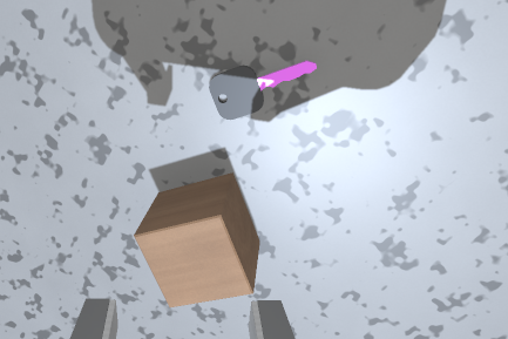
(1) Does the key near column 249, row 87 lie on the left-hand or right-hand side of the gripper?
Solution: The answer is right.
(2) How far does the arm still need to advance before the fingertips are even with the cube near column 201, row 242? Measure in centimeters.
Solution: I'd say 5.5 centimeters.
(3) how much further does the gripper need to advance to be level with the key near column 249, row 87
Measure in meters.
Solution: 0.092 meters more.
